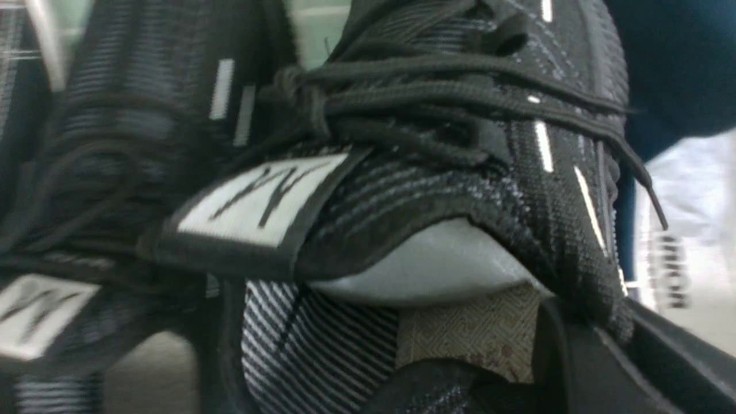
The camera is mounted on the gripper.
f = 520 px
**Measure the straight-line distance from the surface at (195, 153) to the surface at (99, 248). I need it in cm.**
4.7 cm

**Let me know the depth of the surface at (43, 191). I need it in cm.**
17.8 cm

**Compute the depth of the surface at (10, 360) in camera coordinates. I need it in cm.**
14.6 cm

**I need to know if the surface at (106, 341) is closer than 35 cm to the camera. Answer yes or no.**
Yes

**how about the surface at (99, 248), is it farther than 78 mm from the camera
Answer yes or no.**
Yes

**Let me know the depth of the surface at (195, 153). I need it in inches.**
7.7 in

